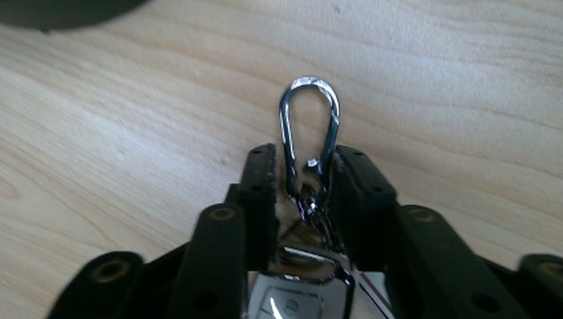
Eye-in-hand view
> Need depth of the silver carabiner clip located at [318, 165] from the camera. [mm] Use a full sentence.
From where the picture was taken, the silver carabiner clip located at [318, 165] is about 96 mm away.
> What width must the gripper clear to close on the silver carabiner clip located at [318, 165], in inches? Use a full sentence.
The estimated width of the silver carabiner clip located at [318, 165] is 0.7 in.
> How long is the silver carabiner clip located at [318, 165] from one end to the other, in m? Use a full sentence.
The maximum extent of the silver carabiner clip located at [318, 165] is roughly 0.051 m.
